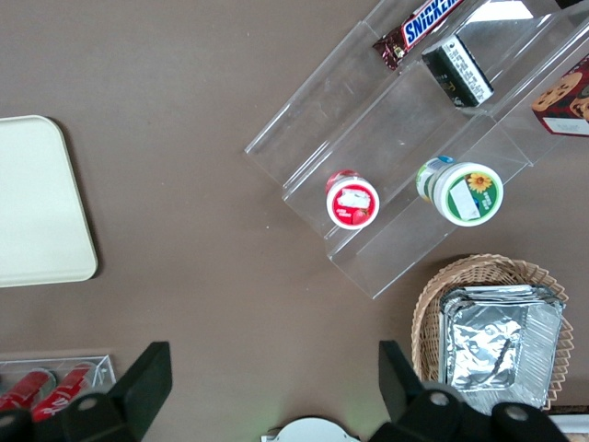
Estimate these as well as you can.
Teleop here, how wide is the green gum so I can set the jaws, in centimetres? 5.1 centimeters, roughly.
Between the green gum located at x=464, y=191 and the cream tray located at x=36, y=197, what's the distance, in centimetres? Roughly 61.2 centimeters in a straight line.
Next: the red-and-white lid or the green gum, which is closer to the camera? Pretty sure it's the green gum.
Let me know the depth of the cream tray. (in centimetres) The camera is 55.5 centimeters from the cream tray.
